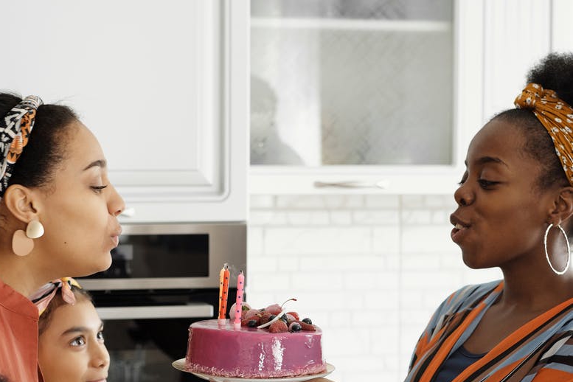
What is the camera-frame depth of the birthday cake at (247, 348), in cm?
163.3
